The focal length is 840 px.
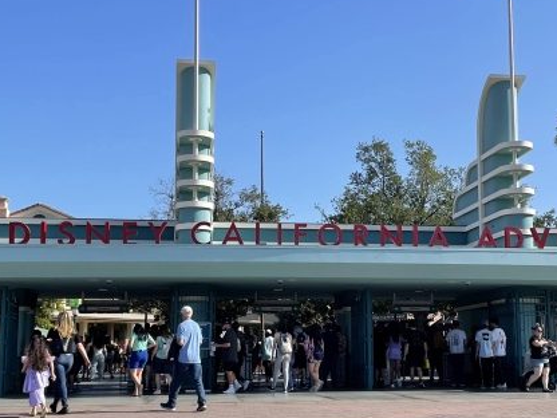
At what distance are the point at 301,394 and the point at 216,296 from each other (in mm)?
5142

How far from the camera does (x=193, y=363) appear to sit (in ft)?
47.3

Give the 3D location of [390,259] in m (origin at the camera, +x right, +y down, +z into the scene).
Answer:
(2.54, 1.14, 19.00)

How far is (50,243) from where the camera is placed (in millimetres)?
20783

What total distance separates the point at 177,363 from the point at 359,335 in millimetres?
7797

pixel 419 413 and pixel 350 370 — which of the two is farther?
pixel 350 370

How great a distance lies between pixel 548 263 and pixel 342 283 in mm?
4967

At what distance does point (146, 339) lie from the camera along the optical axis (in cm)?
1848

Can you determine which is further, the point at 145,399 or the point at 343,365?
the point at 343,365

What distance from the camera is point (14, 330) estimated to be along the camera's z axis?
21.1 meters

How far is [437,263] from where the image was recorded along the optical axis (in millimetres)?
19081

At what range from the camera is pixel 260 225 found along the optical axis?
2284 centimetres

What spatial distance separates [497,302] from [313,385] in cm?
557

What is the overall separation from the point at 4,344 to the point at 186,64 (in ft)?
27.8

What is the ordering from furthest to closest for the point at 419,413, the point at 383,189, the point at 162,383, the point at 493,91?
the point at 383,189 > the point at 493,91 > the point at 162,383 > the point at 419,413

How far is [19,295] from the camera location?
21.3 m

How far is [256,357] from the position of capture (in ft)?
87.7

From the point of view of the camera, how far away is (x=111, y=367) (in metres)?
32.3

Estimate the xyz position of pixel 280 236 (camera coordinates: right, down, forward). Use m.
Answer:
(0.06, 0.75, 22.92)

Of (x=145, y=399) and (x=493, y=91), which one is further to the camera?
(x=493, y=91)

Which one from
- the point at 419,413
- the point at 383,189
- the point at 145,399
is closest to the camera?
the point at 419,413

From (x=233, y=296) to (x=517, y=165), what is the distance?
8.71m

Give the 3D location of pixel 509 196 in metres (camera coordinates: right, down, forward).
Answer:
(6.43, -0.36, 23.12)
